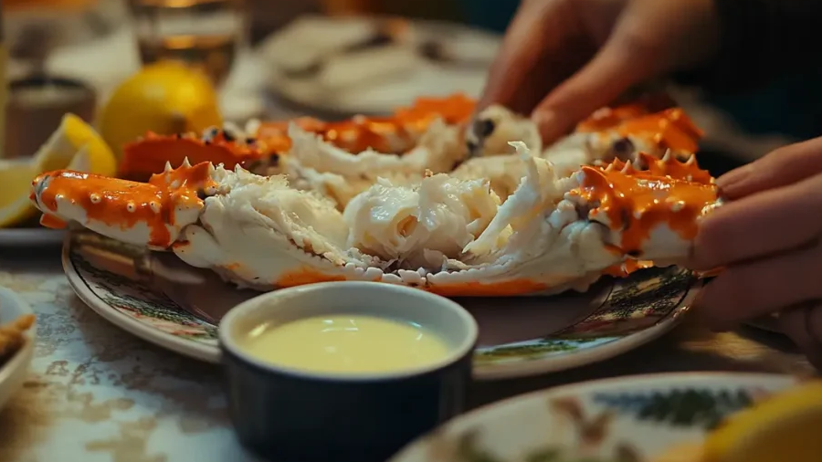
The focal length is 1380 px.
Need to know the nearer one: the drinking glass at (189, 15) or the pile of crab legs.
=> pile of crab legs
So how far away from us is the decorated serving plate at (502, 322) in this picture? (Unit: cm)
=> 56.6
Need the closer of the dark blue ramekin and the orange crab shell at (279, 139) to the camera.
=> dark blue ramekin
Is the spot at pixel (257, 315) in front of the spot at pixel (639, 26), as seen from the camera? True or false?
=> True
Is the gap between the camera and the spot at pixel (663, 27) smaller than 100 centimetres? True or false?
=> True
